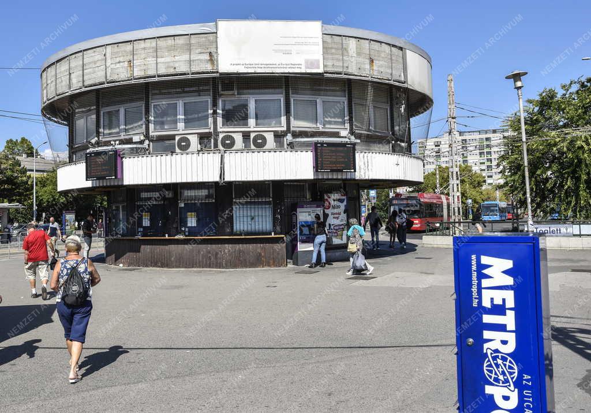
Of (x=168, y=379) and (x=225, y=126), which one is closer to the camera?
(x=168, y=379)

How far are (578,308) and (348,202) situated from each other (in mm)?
10243

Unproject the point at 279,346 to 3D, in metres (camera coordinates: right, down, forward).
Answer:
(-0.23, 1.94, 6.66)

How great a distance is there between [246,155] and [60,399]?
1116 centimetres

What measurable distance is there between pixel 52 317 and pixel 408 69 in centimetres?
1405

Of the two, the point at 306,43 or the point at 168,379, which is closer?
the point at 168,379

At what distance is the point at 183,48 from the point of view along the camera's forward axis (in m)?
15.6

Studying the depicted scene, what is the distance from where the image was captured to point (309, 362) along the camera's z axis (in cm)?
593

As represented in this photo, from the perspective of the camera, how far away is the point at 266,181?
16.2 metres

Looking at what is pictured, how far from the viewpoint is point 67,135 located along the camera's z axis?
19.4 meters

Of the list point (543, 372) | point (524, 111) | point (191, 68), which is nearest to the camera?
point (543, 372)

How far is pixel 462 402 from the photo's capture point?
3.63 metres

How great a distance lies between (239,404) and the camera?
4598 millimetres

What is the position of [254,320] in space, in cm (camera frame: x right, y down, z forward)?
(-71, 200, 845)

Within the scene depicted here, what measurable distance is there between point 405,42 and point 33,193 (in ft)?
157

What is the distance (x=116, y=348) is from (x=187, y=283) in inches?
247

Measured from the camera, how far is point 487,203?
60.1m

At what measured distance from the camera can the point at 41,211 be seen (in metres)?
58.6

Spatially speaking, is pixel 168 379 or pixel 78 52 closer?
pixel 168 379

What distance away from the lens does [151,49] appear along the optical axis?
15867mm

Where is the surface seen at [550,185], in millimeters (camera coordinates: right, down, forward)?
(15465, -1296, 29172)

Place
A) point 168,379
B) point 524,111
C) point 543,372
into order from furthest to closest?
1. point 524,111
2. point 168,379
3. point 543,372

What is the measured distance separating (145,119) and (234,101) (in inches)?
128
